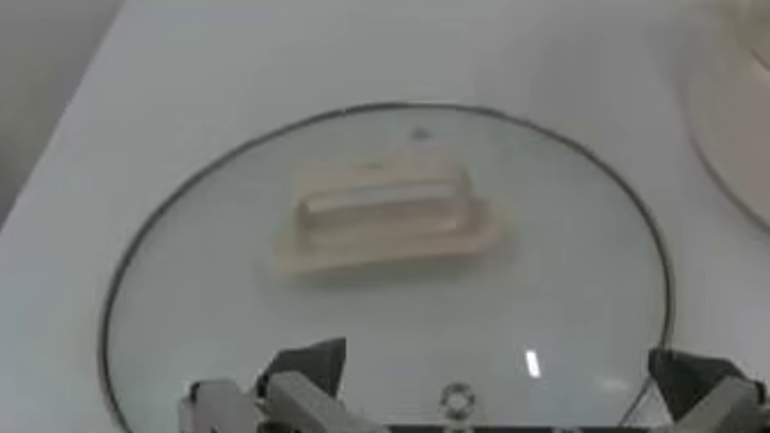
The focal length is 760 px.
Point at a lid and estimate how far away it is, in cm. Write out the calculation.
Pixel: (422, 230)
Opposite edges: (106, 309), (661, 245)
Apparent size = sqrt((661 - 106)^2 + (309 - 245)^2) = 559 px
Actual size: about 27.4 cm
Distance from the camera = focal length * actual size / apparent size = 760 * 27.4 / 559 = 37.3 cm
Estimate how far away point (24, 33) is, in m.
0.640
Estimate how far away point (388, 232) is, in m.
0.359
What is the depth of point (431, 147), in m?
0.448
